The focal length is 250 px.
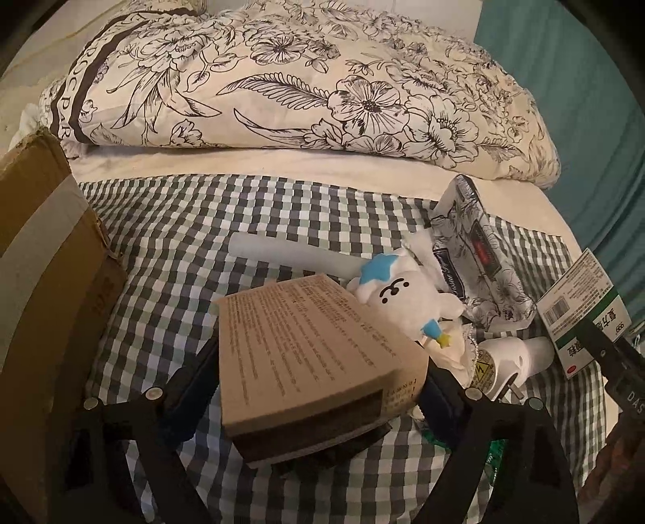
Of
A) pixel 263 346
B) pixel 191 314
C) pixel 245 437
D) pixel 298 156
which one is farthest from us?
pixel 298 156

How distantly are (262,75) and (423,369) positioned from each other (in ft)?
1.08

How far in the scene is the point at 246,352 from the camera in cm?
8.7

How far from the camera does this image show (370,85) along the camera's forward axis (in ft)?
0.80

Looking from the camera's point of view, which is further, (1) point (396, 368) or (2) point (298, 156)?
(2) point (298, 156)

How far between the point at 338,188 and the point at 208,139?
0.613 ft

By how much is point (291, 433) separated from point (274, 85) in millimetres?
326

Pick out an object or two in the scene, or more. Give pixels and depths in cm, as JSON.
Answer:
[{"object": "checked cloth", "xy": [193, 225], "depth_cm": 21.5}, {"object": "floral duvet", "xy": [281, 89], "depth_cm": 23.4}]

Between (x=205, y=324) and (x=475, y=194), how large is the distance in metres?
0.22

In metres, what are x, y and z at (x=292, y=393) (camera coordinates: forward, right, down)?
(0.068, -0.006, 0.034)

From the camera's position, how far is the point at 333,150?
310 millimetres

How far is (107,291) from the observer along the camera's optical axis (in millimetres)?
148

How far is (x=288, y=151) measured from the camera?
29.7 centimetres

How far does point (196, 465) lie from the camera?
108 millimetres

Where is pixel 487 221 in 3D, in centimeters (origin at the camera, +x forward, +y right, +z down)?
(13.8, 12.1, -3.9)

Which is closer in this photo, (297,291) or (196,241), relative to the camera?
(297,291)

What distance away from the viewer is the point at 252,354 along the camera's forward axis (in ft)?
0.28

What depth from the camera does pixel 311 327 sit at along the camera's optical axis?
0.10 meters
